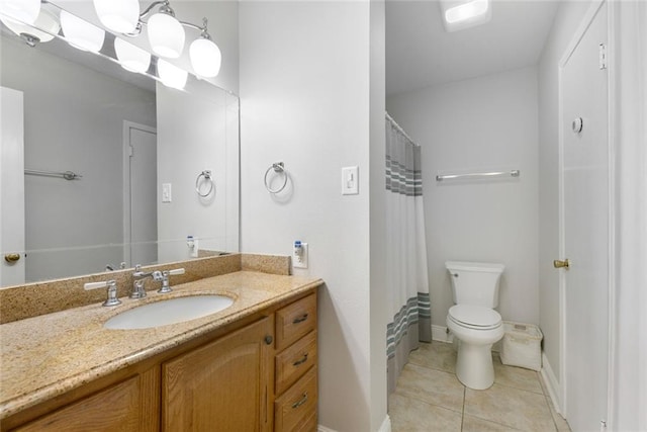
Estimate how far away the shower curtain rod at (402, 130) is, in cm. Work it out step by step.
Endpoints: (385, 111), (418, 146)
Real size ≈ 33.4 cm
Apparent size = √((418 - 385)² + (146 - 111)²) = 48 px
Focal length ≈ 280 px
Depth = focal length × real size / apparent size = 280 × 33.4 / 48 = 194.8 cm
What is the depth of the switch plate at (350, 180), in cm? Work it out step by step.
Endpoints: (350, 166), (350, 195)
Real size ≈ 13.5 cm
Apparent size = 195 - 166 = 29 px
Depth = focal length × real size / apparent size = 280 × 13.5 / 29 = 130.3 cm
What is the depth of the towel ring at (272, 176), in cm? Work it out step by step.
Endpoints: (276, 162), (276, 194)
Real size ≈ 17.6 cm
Apparent size = 194 - 162 = 32 px
Depth = focal length × real size / apparent size = 280 × 17.6 / 32 = 154.0 cm
